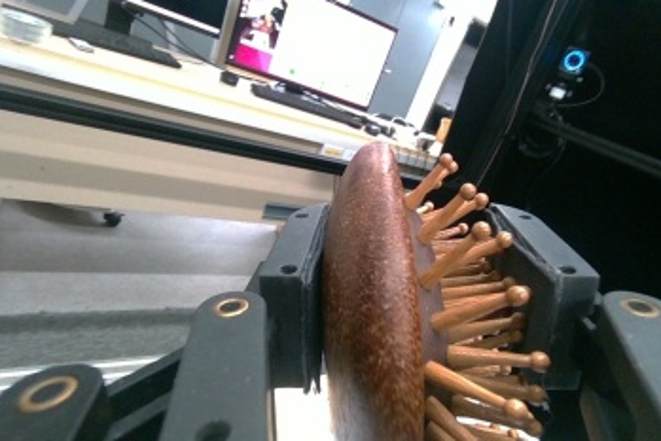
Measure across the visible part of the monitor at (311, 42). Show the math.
Actual span ~ 59.3 cm
Opposite edges: (237, 15), (383, 68)
Span in the image = sqrt((383 - 237)**2 + (68 - 15)**2) = 155 px
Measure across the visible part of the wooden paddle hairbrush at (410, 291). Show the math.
Actual span ~ 4.2 cm
Opposite edges: (324, 292), (529, 290)
Span in the image = sqrt((529 - 324)**2 + (292 - 290)**2) = 205 px
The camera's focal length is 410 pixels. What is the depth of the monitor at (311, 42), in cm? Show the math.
Depth = focal length * actual span / span in the image = 410 * 59.3 / 155 = 156.9 cm
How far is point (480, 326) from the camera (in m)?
0.089
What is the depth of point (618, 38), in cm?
122.0
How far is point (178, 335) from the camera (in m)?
1.302
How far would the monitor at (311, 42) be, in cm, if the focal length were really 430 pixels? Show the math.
Depth = focal length * actual span / span in the image = 430 * 59.3 / 155 = 164.5 cm
